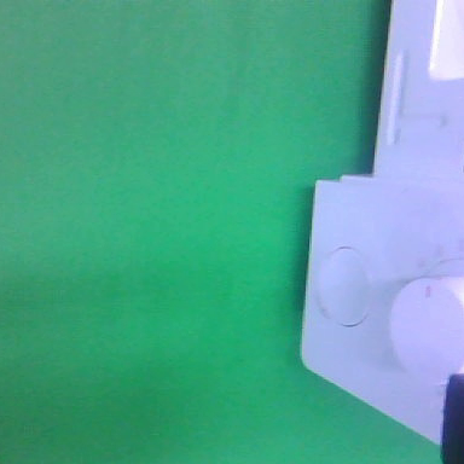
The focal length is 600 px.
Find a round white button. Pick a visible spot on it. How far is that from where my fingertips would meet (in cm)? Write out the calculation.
Where the fingertips would meet: pixel (209, 424), depth ≈ 12.0 cm
Round white button: pixel (347, 286), depth ≈ 25.4 cm
Forward = object depth − fingertip depth = 25.4 − 12.0 = 13.4 cm
Right of the fingertips ≈ 5.8 cm
Down from the fingertips ≈ -2.3 cm
Straight-line distance = √(forward² + right² + down²) = √(13.4² + 5.8² + (-2.3)²) = 14.8 cm
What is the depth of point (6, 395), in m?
0.245
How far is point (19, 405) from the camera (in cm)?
24.9
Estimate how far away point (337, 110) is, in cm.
28.2
